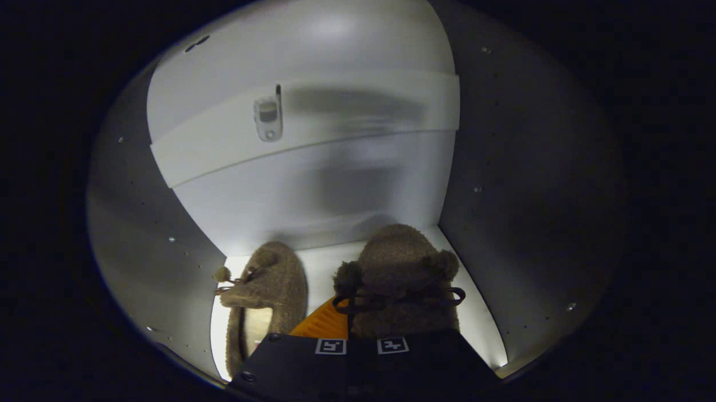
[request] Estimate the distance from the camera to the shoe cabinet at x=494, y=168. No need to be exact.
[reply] around 123mm
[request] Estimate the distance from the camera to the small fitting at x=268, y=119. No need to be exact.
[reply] around 132mm
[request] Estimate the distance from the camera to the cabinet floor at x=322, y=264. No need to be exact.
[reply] around 231mm
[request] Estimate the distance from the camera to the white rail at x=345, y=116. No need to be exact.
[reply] around 142mm
